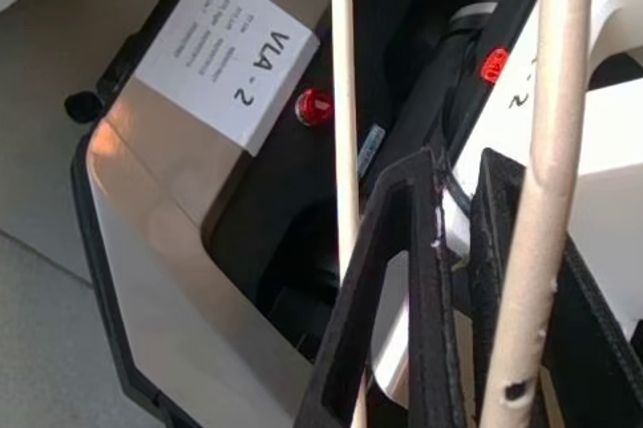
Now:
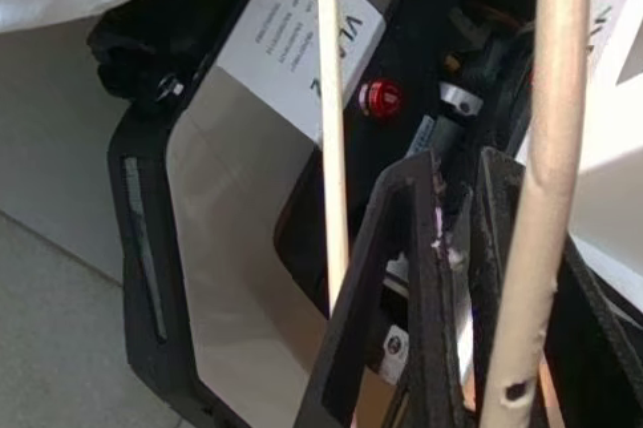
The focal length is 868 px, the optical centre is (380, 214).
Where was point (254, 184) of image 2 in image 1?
[179, 184]
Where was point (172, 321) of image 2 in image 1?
[108, 312]
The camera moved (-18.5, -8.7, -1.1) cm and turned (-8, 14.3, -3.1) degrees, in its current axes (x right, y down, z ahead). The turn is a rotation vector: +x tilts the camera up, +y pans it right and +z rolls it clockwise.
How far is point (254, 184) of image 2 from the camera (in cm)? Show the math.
In image 1: (179, 184)
Lens distortion: small
Corrected for the turn = (179, 184) rotated by (8, -14.3, 3.1) degrees = (-69, 33)
Disparity in x = -69 − 254 = -323 px
Pixels from centre = -69 − 380 = -449 px
Depth = (focal length × move right − pixels from centre × move ahead) ÷ disparity = (868 × (-18.5) − (-449) × (-1.1)) ÷ (-323) = (-16058 − 493.9) ÷ (-323) = -16551.9 ÷ (-323) = 51.2 cm
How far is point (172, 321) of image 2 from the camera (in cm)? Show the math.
In image 1: (108, 312)
Lens distortion: small
Corrected for the turn = (108, 312) rotated by (8, -14.3, 3.1) degrees = (-156, 171)
Disparity in x = -156 − 172 = -328 px
Pixels from centre = -156 − 380 = -536 px
Depth = (focal length × move right − pixels from centre × move ahead) ÷ disparity = (868 × (-18.5) − (-536) × (-1.1)) ÷ (-328) = (-16058 − 589.6) ÷ (-328) = -16647.6 ÷ (-328) = 50.8 cm
